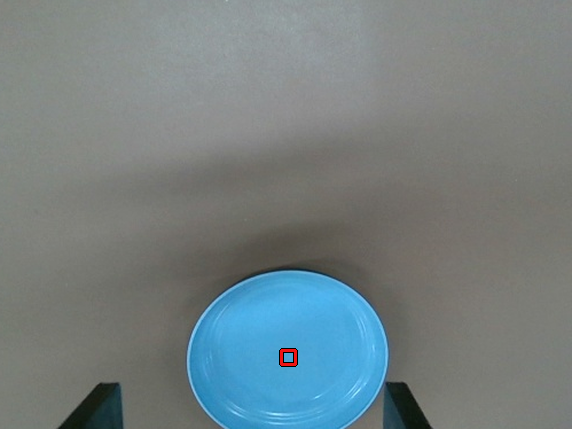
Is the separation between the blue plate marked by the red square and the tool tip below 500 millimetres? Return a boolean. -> true
